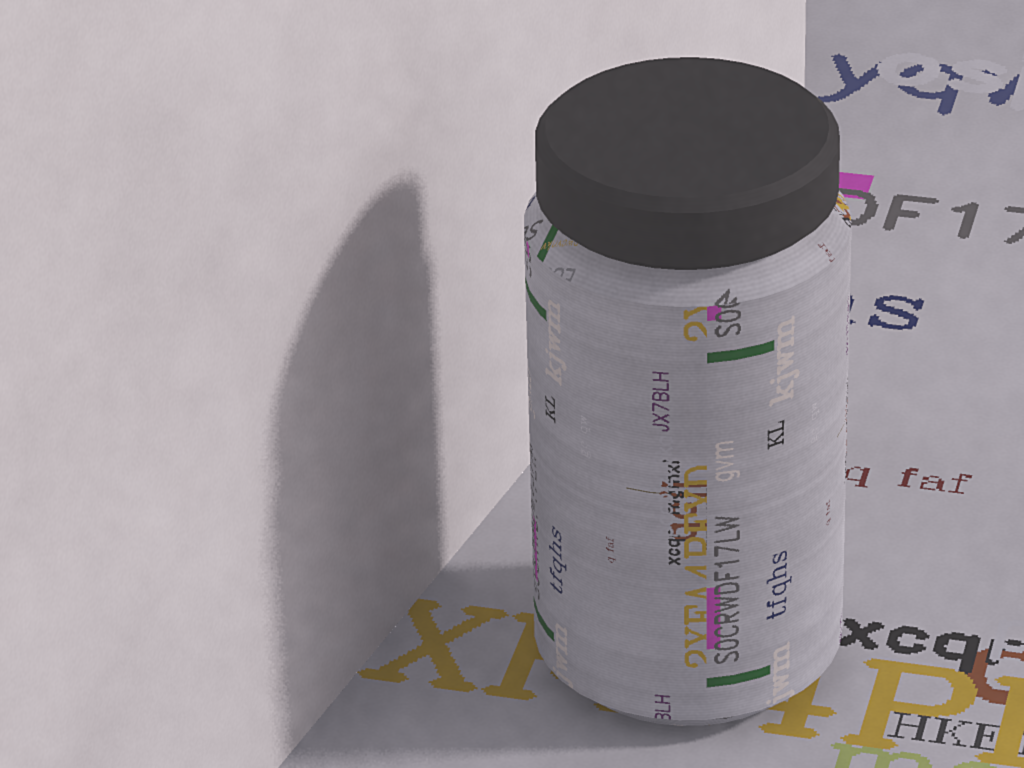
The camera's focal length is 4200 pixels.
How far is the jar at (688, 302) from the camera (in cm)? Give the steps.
Real span ≈ 12.7 cm
Edges: (688, 57), (688, 725)
Span in pixels = 725 - 57 = 668 px
Distance from the camera = focal length × real span / span in pixels = 4200 × 12.7 / 668 = 79.9 cm
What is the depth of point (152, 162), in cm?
69.8
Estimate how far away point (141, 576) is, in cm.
72.9
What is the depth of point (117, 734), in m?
0.734
